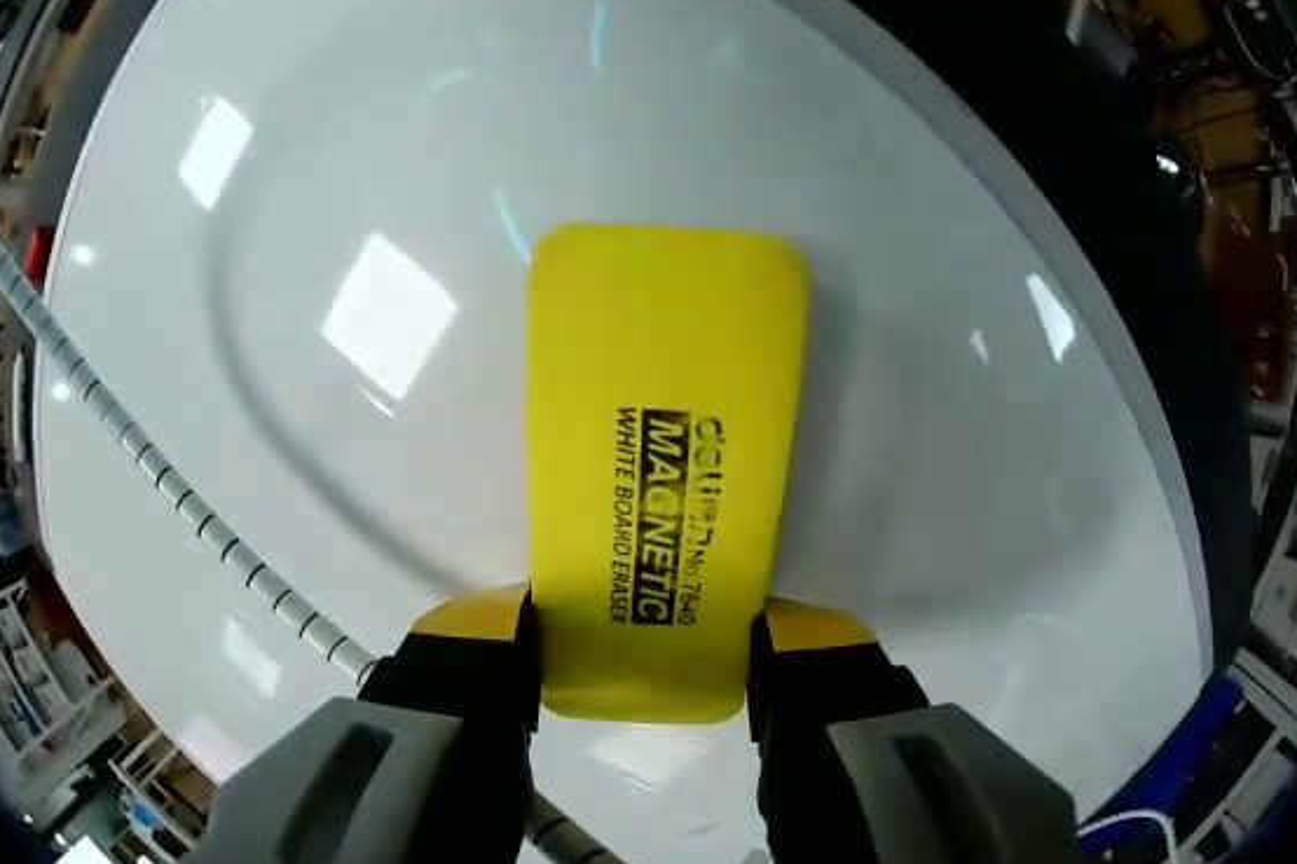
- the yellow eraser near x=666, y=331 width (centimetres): 4.5
